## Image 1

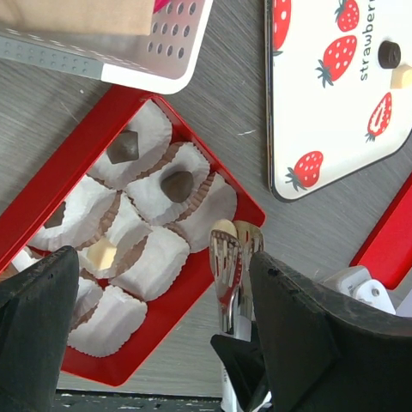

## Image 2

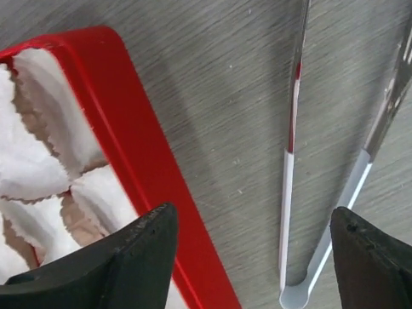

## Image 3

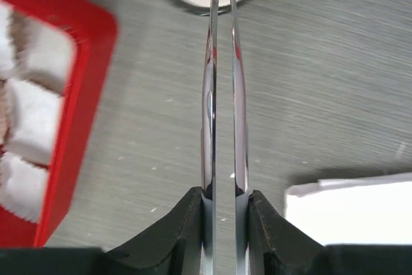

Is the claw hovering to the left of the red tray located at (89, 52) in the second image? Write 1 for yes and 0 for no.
0
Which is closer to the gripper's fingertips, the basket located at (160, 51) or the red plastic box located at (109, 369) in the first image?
basket
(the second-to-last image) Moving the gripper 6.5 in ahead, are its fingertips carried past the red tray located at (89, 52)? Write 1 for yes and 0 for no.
1
